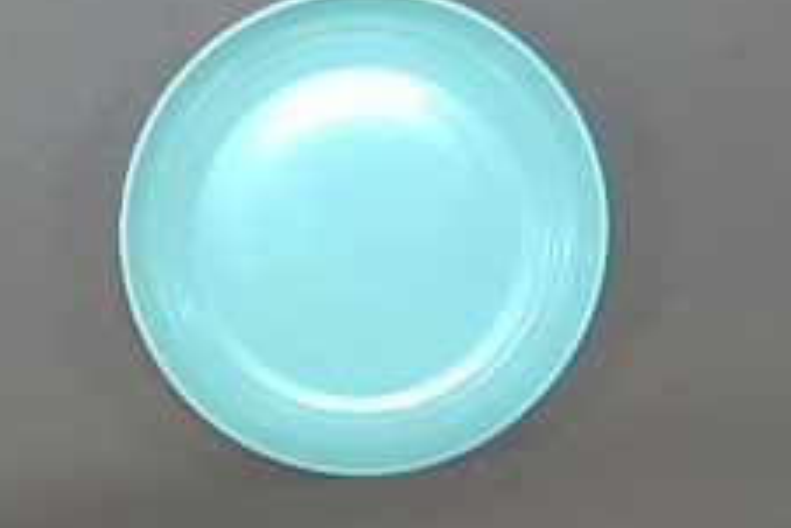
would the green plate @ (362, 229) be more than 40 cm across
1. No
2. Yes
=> 1
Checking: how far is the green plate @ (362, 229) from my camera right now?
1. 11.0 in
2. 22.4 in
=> 2
